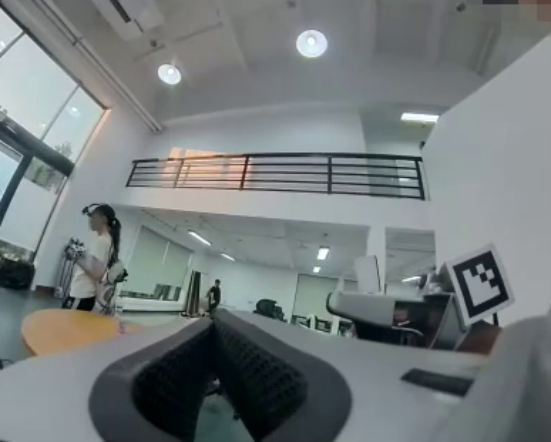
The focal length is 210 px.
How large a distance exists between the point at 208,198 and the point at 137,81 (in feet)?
11.61

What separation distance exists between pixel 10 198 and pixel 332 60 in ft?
22.14

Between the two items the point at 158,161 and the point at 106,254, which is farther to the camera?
the point at 158,161

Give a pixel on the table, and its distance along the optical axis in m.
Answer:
[73, 331], 0.675 m

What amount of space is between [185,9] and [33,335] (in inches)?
202.53

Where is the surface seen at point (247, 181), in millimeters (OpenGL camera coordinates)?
(-472, 675, -3654)

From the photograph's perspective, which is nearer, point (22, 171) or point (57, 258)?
point (22, 171)

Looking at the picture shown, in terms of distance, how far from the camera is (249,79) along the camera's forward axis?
13.973 ft

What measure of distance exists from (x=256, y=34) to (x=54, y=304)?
634.7cm

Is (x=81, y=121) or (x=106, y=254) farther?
(x=81, y=121)

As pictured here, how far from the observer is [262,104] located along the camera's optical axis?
4.02 metres

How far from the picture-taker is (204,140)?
13.821 ft

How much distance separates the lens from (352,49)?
3822 mm

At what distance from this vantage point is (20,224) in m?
2.00

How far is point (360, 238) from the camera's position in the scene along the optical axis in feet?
13.59

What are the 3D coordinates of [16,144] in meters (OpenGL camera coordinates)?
(-4.082, 1.258, -1.716)

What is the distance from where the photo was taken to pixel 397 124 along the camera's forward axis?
187.56 inches

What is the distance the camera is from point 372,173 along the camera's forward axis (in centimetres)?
350.6
